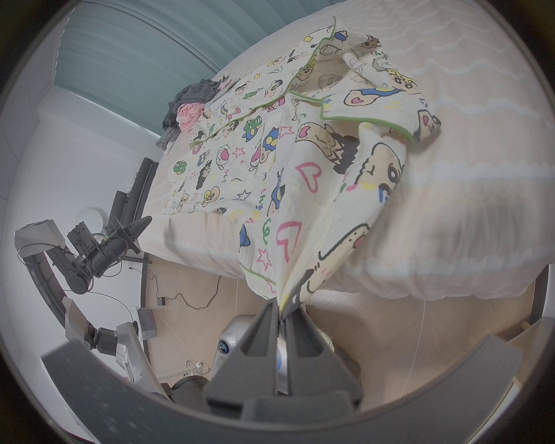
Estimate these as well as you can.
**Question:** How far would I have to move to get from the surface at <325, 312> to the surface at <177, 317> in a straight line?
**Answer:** 131.1 centimetres

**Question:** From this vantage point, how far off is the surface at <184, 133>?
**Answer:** 64.3 centimetres

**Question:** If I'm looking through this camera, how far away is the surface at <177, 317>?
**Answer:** 103.4 centimetres

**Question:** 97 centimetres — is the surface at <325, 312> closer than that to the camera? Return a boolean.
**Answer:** True

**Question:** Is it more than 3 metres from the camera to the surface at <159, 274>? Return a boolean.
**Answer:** False

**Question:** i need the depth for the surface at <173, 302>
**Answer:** 111.8 centimetres

